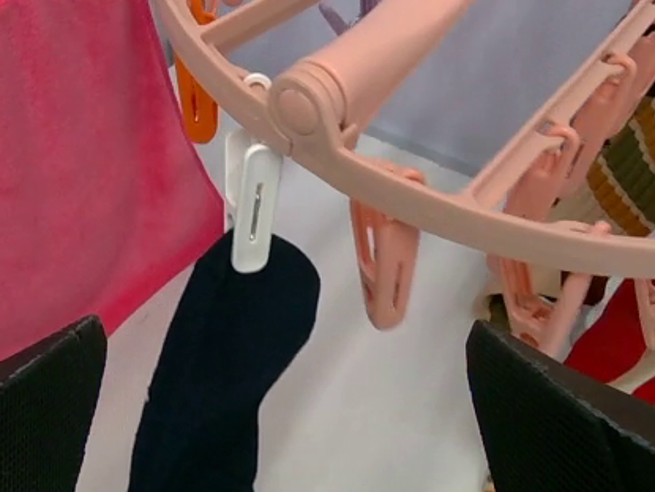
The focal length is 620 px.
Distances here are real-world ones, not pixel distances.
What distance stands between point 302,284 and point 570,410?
16.3cm

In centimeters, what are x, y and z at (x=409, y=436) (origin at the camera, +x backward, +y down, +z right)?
(-50.0, 15.4, 6.6)

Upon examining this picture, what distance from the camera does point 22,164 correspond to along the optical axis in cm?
38.6

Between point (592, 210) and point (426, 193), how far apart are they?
0.353 metres

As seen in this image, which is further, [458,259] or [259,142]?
[458,259]

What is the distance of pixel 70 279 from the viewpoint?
48.5 cm

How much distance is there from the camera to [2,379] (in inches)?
3.88

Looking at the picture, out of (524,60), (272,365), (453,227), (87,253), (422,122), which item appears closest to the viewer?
(453,227)

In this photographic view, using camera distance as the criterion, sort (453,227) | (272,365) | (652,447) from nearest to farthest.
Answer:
1. (652,447)
2. (453,227)
3. (272,365)

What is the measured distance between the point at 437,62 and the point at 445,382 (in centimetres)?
33.1

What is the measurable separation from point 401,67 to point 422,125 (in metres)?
0.523

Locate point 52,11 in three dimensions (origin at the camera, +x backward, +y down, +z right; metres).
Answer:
(-0.349, -0.135, -0.159)

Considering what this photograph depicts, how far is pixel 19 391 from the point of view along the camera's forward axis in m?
0.099

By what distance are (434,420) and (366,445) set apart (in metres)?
0.062

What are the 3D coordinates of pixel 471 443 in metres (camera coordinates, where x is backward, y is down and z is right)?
(-0.501, 0.160, 0.115)

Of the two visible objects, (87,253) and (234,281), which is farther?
(87,253)

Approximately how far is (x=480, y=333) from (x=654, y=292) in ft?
0.562

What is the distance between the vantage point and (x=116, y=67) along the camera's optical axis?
41.1 centimetres

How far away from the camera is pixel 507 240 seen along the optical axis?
0.618 feet

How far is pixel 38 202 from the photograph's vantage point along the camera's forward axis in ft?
1.356

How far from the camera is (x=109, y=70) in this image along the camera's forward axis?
40.7 cm

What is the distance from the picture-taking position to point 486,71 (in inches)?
24.89

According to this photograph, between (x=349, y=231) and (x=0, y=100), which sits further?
(x=349, y=231)
